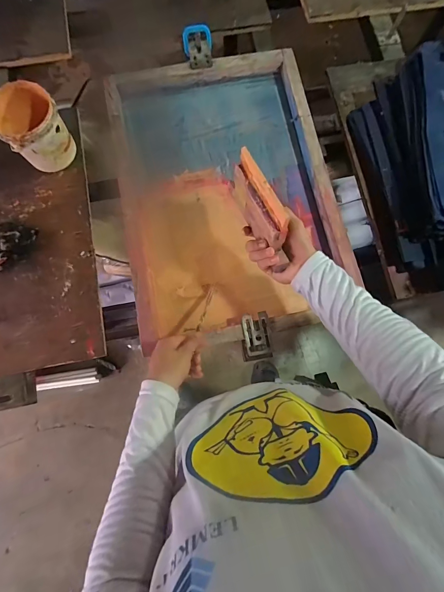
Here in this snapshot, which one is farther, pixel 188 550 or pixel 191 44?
pixel 191 44

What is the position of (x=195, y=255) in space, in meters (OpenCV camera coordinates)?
(-0.057, -0.086, 0.650)

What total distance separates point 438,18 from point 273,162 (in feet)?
4.833

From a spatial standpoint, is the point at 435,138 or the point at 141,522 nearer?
the point at 141,522

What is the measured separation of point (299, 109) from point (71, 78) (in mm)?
1844

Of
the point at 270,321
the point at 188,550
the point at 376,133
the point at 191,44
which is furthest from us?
the point at 191,44

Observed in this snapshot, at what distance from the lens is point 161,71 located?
741 mm

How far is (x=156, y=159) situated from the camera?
70.1 centimetres

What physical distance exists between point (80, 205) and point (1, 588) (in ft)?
5.621

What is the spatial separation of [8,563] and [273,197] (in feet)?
6.185

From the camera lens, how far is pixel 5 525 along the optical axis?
53.14 inches

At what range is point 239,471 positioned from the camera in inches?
11.83

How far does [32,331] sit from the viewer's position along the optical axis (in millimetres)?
634

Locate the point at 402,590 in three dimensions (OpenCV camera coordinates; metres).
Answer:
(0.096, 0.156, 0.163)

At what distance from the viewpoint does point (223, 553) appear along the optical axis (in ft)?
0.674

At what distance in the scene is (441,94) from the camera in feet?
2.173

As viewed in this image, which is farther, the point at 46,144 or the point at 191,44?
the point at 191,44

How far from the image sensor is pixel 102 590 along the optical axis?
315 millimetres

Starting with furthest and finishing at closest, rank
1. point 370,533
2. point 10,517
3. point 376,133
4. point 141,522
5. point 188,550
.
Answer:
point 10,517 > point 376,133 > point 141,522 > point 188,550 > point 370,533

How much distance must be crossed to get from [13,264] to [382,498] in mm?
737

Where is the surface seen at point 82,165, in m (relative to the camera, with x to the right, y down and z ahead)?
(-0.326, -0.303, 0.714)

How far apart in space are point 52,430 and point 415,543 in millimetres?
1599

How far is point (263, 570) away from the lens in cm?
18.7
